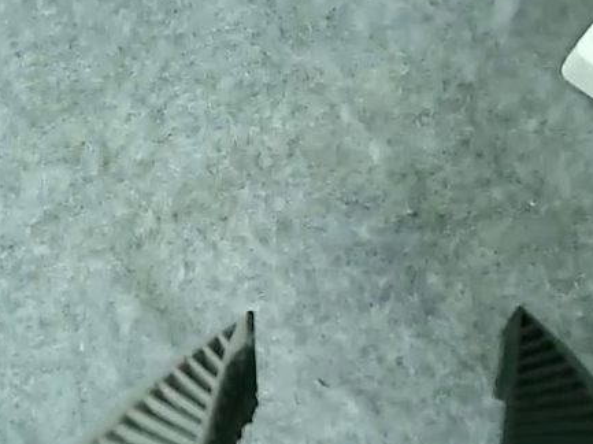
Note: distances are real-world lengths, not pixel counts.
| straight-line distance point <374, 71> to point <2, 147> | 6in |
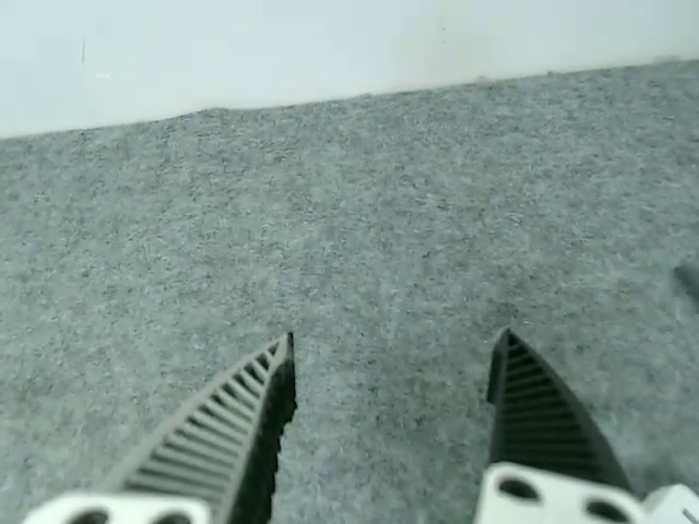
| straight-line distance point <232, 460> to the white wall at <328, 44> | 11in |
